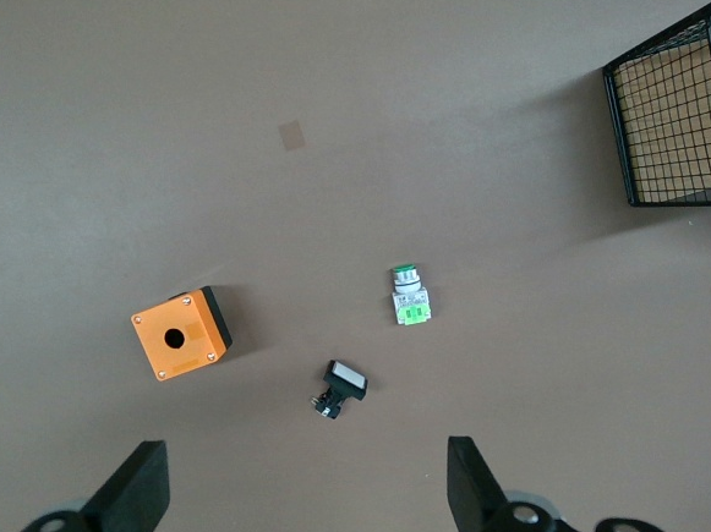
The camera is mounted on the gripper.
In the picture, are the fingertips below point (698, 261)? Yes
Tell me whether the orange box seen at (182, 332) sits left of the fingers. Yes
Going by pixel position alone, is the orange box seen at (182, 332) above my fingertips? Yes
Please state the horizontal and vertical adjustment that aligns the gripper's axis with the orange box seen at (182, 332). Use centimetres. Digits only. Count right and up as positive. [-15.5, -3.1]
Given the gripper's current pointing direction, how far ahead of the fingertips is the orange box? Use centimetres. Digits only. 33.0
